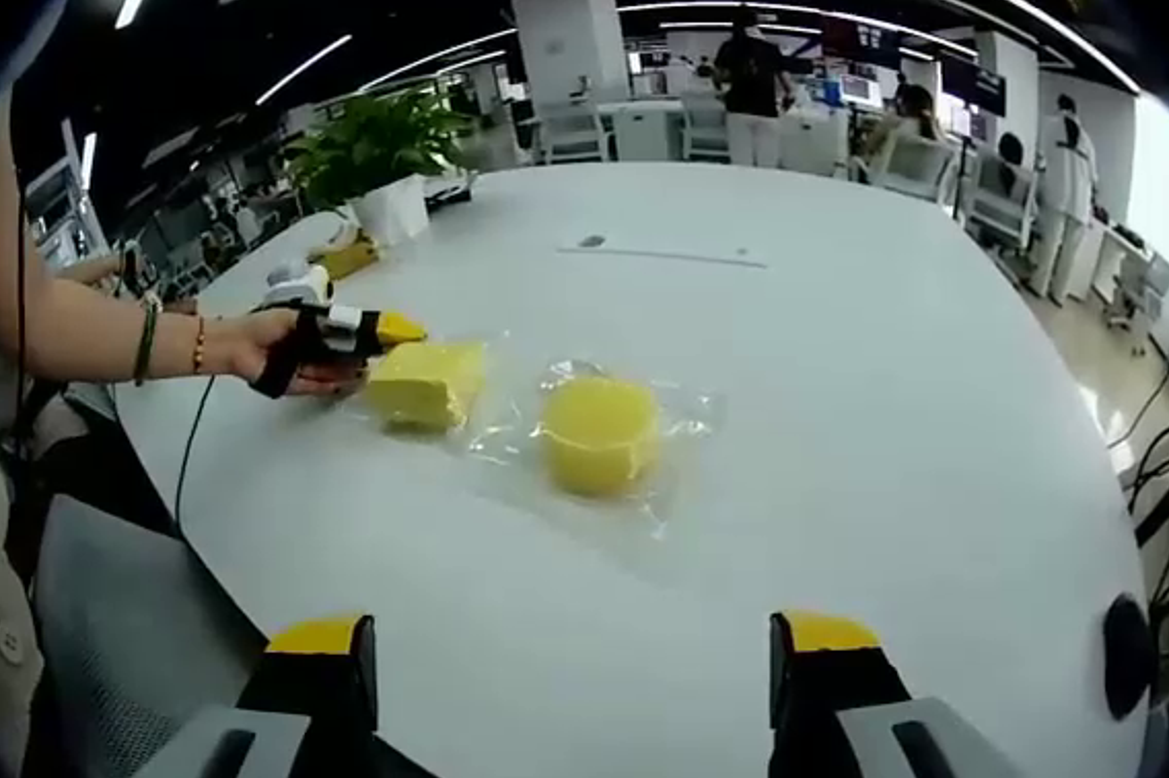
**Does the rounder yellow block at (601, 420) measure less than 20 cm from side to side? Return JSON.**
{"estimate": true}

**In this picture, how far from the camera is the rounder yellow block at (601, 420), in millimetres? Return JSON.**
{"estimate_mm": 272}

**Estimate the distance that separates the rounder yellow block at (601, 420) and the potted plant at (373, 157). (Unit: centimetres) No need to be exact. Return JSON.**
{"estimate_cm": 70}

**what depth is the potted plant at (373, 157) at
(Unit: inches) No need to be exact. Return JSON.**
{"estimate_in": 24}

